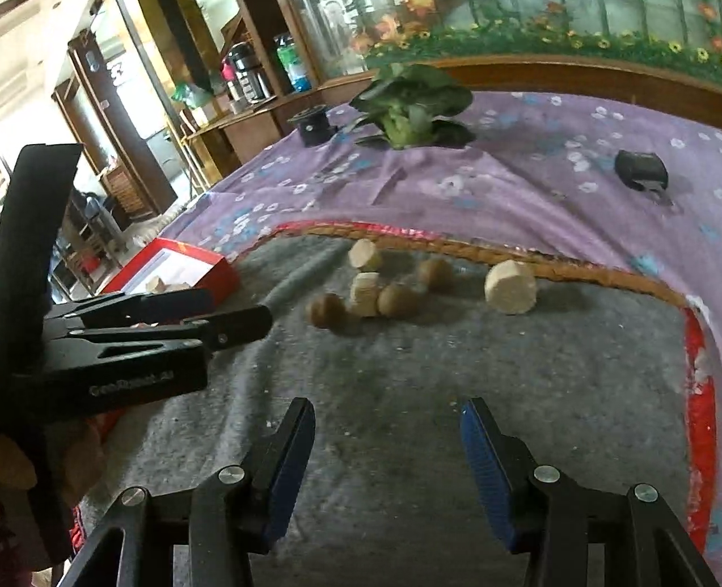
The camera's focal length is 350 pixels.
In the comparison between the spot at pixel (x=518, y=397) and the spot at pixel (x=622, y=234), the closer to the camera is the spot at pixel (x=518, y=397).
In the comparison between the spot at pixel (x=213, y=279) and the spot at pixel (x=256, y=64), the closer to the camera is the spot at pixel (x=213, y=279).
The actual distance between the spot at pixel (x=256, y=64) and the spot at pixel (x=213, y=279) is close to 184.4 cm.
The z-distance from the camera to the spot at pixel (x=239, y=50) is 150.7 cm.
